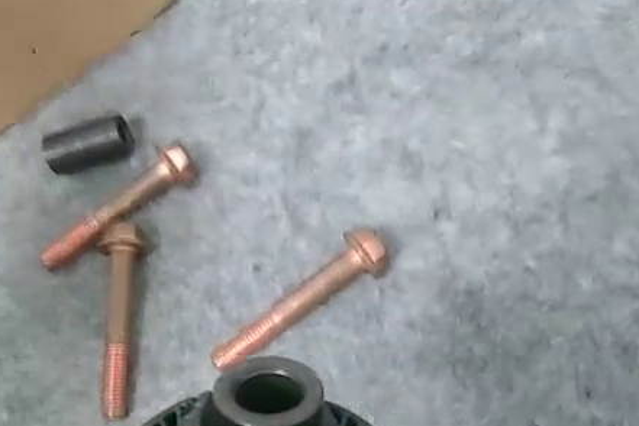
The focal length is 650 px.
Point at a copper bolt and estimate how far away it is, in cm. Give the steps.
Pixel: (365, 257)
Endpoints: (239, 331), (381, 242)
Apparent size = sqrt((381 - 239)^2 + (331 - 242)^2) = 168 px
Actual size: about 6.2 cm
Distance = focal length * actual size / apparent size = 650 * 6.2 / 168 = 24.0 cm
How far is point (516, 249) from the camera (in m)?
0.23
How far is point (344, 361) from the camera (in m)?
0.24
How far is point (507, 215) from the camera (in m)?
0.24
